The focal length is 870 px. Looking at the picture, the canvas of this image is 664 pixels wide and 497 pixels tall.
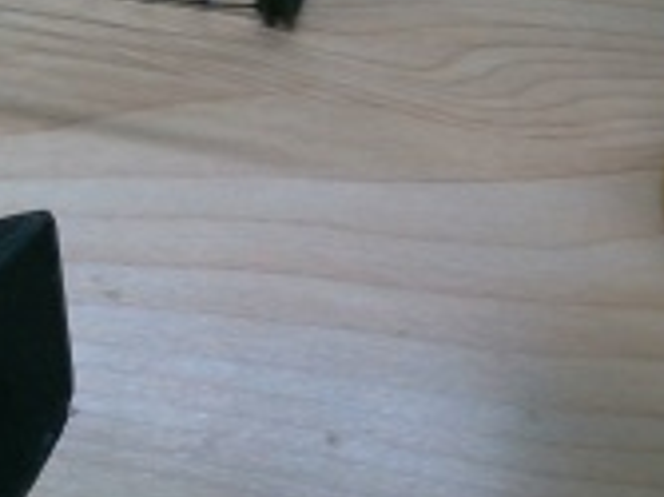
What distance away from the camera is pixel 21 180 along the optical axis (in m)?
0.166

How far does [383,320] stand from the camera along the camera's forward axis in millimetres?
150

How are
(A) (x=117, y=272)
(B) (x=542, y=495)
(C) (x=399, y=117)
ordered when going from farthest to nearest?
(C) (x=399, y=117) > (A) (x=117, y=272) > (B) (x=542, y=495)

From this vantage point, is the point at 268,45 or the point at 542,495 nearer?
the point at 542,495

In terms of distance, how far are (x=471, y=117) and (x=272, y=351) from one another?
2.65 inches

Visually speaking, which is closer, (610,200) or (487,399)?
(487,399)

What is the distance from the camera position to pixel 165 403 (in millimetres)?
141

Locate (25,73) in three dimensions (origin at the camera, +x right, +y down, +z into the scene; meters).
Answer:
(-0.065, -0.037, 0.183)

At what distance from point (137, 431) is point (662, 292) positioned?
0.094 m

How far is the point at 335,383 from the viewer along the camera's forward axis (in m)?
0.143

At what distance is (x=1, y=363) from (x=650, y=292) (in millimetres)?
116

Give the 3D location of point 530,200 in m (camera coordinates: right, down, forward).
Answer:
(0.038, -0.009, 0.166)

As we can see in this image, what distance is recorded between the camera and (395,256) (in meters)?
0.158

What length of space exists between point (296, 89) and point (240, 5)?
28 mm

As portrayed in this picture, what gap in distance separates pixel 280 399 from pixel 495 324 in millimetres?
39

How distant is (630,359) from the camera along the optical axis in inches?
5.77

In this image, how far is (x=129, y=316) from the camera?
0.492ft

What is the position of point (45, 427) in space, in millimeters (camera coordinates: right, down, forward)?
(-29, 18, 87)

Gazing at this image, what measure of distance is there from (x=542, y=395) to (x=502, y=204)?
0.131 feet

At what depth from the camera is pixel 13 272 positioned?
0.265ft

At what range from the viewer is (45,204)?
0.535ft

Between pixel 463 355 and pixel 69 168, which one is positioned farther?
pixel 69 168

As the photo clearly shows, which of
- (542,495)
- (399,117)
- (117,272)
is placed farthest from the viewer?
(399,117)
